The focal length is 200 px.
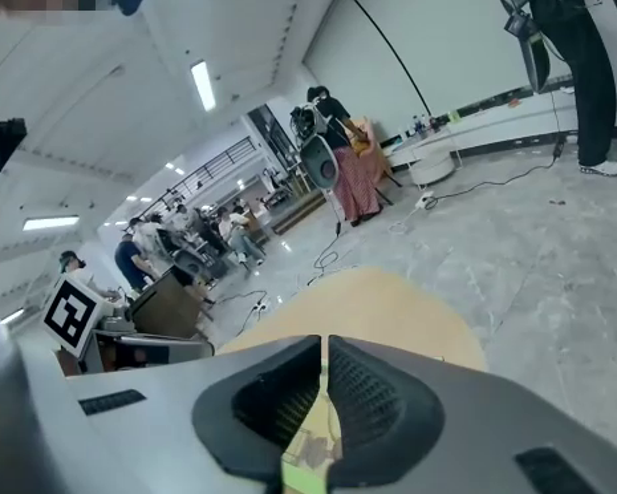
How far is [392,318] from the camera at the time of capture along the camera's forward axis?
294mm

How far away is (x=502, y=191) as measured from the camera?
3.211 ft

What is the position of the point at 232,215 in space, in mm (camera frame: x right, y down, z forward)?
(-1352, -546, 3458)

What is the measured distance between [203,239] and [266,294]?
305.7cm

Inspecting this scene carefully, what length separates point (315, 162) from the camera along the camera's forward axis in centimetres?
183.3

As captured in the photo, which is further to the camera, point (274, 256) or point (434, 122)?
point (274, 256)

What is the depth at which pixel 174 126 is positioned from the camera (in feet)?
10.470

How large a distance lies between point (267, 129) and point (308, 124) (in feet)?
11.097

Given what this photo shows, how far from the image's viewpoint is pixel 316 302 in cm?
46.4

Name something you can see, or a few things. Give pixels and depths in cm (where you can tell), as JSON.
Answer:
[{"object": "table", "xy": [394, 291], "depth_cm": 33.7}, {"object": "book", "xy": [311, 456]}]

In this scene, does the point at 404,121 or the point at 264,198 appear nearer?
the point at 404,121

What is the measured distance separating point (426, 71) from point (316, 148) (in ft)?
5.676

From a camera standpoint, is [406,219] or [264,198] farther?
[264,198]

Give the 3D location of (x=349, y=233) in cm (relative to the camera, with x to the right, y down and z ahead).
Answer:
(42.7, -14.4, 204.8)

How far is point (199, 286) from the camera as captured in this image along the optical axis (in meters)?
3.049

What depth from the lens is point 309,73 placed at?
319.4 centimetres

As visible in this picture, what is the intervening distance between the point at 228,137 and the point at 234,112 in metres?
0.872

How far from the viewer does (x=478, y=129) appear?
1463mm
